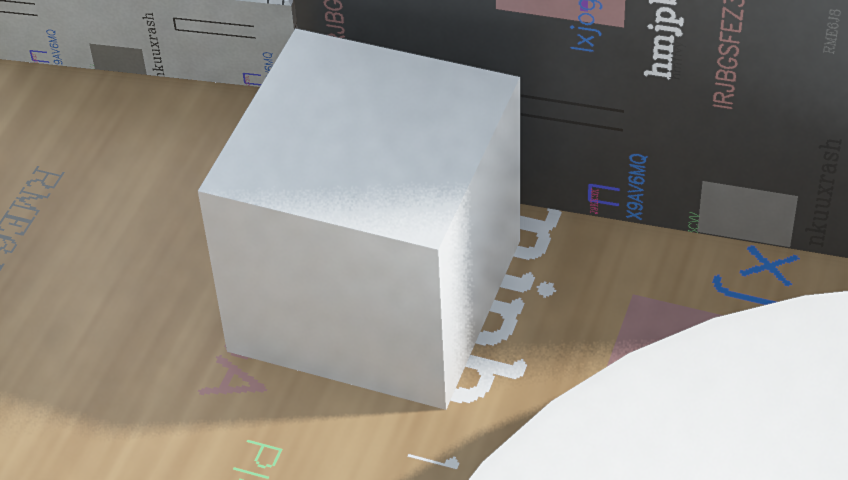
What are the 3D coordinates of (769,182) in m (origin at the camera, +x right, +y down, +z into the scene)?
(0.075, -0.012, 0.410)

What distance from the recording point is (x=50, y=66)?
475mm

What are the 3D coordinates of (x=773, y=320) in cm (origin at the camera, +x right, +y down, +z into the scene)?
(7.0, 1.6, 38.2)

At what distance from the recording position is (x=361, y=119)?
15.17 inches

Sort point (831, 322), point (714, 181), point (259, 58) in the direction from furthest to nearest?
point (259, 58)
point (714, 181)
point (831, 322)

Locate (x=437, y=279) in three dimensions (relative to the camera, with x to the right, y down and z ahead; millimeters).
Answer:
(3, 8, 367)

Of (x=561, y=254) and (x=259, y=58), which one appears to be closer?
(x=561, y=254)

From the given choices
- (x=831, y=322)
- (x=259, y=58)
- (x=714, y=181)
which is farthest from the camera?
(x=259, y=58)

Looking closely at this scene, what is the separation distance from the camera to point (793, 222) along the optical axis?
16.42 inches

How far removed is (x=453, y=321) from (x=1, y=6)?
0.152m

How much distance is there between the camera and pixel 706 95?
0.396 m

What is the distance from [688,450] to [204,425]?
0.101 metres

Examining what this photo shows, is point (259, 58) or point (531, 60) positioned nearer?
point (531, 60)

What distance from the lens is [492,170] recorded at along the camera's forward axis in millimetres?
388

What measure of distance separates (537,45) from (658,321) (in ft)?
0.216

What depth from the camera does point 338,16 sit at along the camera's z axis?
40.7 centimetres

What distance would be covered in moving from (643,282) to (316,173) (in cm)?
8.5

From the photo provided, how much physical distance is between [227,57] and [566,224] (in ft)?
0.309

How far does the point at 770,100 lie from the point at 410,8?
0.254 ft

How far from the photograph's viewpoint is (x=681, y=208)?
42.3 cm

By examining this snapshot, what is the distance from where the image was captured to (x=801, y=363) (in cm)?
37.9

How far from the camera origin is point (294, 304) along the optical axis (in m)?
0.390
